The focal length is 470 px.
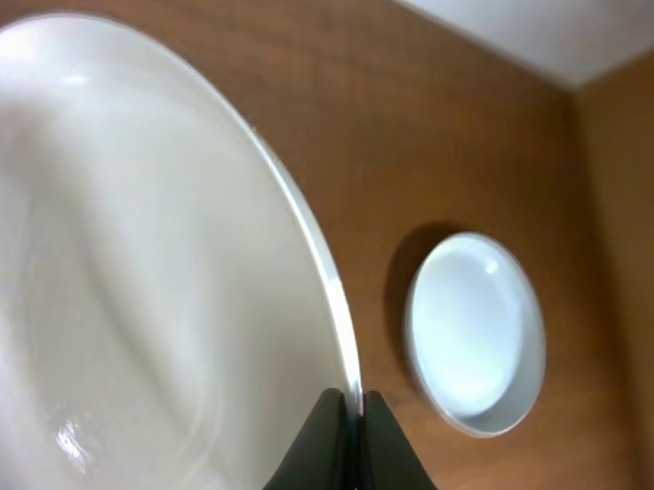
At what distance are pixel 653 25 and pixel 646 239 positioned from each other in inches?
11.04

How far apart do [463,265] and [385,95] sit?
0.192 m

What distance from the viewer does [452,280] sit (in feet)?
1.475

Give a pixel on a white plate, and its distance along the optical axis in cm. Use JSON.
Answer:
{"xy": [111, 273], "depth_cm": 15.2}

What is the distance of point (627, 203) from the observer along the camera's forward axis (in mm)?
635

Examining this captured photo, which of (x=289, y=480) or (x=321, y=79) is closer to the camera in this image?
(x=289, y=480)

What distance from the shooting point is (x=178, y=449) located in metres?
0.147

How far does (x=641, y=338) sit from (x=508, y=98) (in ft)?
1.212

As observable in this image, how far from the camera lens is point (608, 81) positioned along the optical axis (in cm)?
67.6

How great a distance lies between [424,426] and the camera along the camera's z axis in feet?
1.296

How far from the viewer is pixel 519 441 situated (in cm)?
45.6

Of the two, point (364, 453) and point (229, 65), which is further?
point (229, 65)

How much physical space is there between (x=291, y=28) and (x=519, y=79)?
377 millimetres

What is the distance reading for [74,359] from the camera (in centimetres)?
15.4

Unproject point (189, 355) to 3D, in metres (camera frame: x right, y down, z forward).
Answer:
(-0.043, 0.034, 0.147)

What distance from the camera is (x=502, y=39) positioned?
0.601 metres

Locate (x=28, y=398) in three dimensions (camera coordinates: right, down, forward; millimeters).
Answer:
(-97, 50, 155)

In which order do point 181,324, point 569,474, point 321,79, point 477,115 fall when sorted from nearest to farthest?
point 181,324, point 321,79, point 569,474, point 477,115
